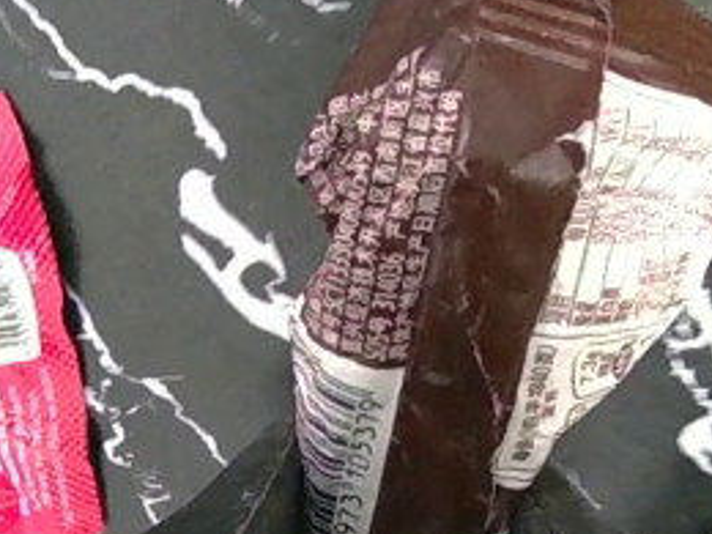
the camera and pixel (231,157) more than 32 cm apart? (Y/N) N
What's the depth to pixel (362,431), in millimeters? approximately 105 mm
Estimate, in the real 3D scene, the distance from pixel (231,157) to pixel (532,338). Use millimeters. approximately 85 mm
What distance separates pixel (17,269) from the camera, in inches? approximately 7.1 in
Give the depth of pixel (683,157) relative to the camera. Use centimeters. approximately 9.5 cm
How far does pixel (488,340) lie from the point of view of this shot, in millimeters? approximately 98 mm
